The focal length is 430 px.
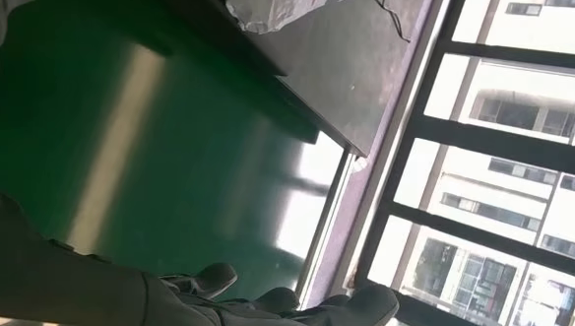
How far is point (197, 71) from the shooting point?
436 mm

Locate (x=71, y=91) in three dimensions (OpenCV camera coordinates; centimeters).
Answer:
(-17.0, -5.6, 33.4)

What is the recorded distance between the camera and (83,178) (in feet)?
1.176

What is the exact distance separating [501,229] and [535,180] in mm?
309

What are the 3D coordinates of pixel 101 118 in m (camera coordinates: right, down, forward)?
(-0.158, -0.037, 0.361)

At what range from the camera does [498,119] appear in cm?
238.7

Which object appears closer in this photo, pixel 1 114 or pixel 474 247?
pixel 1 114

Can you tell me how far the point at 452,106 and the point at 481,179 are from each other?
0.470 m

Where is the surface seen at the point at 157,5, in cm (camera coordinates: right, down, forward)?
(-11.5, -13.8, 38.0)

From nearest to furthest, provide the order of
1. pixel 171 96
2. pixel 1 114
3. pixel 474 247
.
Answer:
1. pixel 1 114
2. pixel 171 96
3. pixel 474 247

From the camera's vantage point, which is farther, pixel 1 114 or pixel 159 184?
pixel 159 184

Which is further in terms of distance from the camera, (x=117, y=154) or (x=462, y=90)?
(x=462, y=90)

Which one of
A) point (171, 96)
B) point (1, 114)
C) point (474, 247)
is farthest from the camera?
point (474, 247)

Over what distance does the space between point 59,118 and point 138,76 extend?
80mm

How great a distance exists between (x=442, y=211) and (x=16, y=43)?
7.615 ft

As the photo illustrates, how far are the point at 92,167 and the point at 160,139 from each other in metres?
0.076

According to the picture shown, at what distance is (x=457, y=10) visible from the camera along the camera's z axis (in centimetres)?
261.8

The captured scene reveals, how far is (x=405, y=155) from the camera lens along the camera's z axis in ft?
8.147

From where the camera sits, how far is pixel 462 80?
2.529 meters

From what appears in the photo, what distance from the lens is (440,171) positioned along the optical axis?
2.402 m

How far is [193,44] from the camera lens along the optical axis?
0.424 meters

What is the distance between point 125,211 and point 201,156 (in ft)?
0.349

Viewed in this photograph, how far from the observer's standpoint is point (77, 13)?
32.4cm
